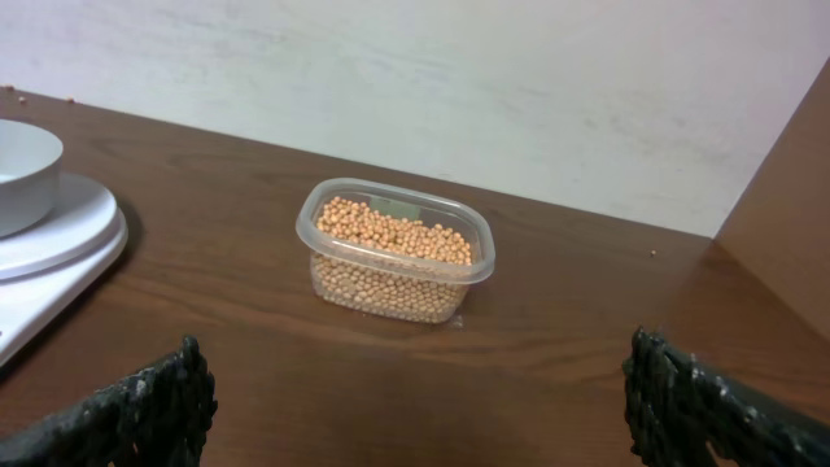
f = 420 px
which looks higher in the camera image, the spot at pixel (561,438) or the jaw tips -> the jaw tips
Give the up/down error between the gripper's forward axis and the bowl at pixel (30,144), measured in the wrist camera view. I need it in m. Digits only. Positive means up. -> 0.003
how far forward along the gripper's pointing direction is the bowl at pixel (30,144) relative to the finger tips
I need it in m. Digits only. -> 0.228
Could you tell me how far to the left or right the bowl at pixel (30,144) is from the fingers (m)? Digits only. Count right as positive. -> -0.278
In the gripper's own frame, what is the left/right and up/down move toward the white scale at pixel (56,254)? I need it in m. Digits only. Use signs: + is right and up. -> (-0.235, -0.057)
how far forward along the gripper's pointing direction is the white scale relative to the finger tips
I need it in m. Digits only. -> 0.170
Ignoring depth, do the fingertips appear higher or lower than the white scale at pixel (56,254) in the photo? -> lower
